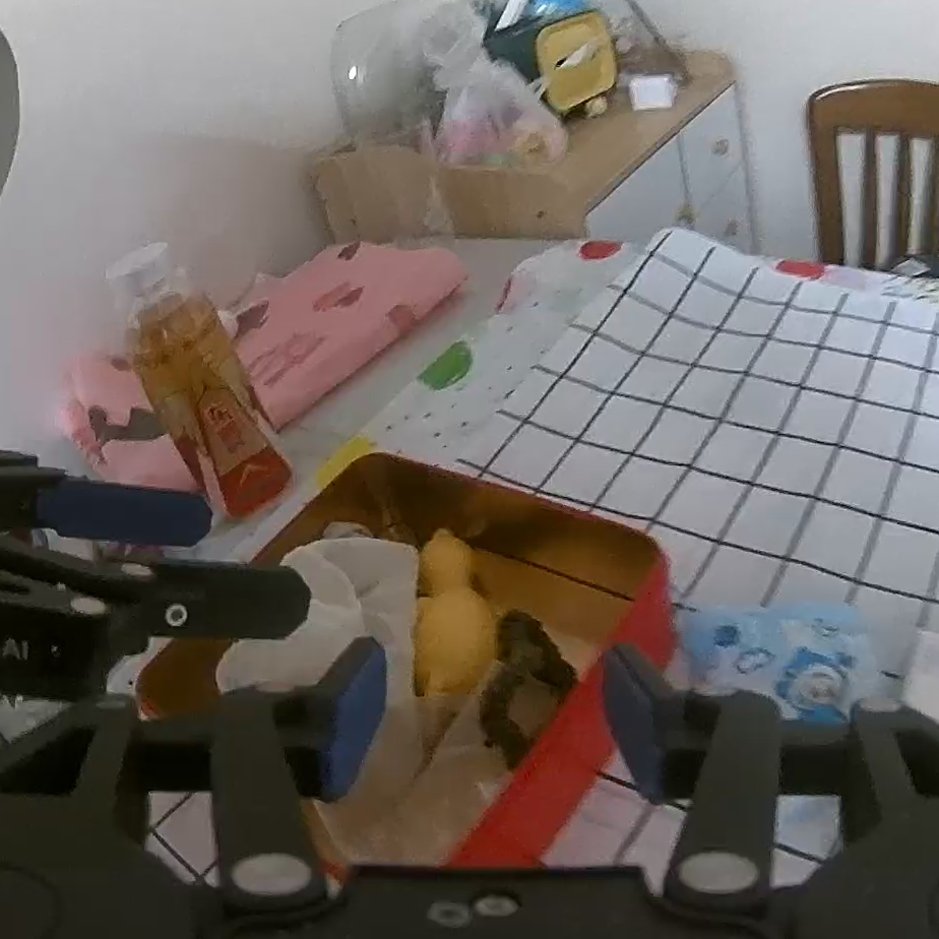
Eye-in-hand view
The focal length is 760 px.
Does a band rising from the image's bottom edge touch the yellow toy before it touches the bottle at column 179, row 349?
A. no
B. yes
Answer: B. yes
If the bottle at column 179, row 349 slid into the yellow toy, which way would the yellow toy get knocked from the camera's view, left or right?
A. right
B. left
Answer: A. right
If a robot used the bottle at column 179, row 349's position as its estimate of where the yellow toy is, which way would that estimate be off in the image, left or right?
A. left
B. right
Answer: A. left
